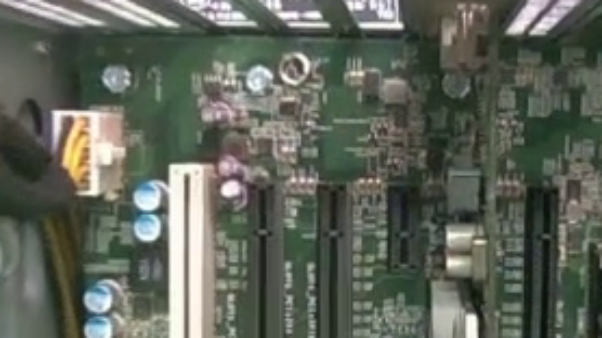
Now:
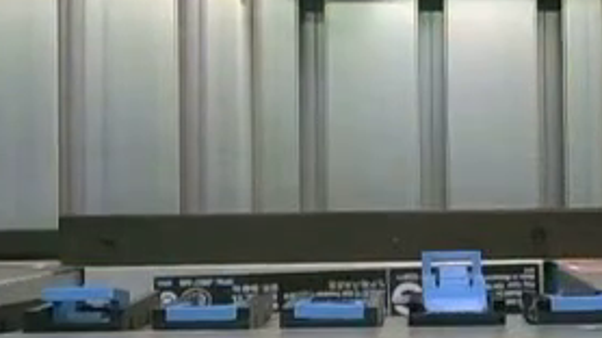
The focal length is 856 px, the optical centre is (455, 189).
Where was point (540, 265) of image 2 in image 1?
out of view
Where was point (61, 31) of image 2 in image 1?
out of view
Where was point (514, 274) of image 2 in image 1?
out of view
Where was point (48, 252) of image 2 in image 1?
out of view
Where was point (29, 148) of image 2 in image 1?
out of view
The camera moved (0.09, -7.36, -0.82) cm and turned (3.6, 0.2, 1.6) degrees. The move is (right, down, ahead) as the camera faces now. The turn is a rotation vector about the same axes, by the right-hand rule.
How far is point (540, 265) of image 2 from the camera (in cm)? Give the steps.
In image 1: out of view, so can't triangulate
Depth by eye ≈ 26.6 cm
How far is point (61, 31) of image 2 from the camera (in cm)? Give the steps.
In image 1: out of view, so can't triangulate
Depth by eye ≈ 27.8 cm
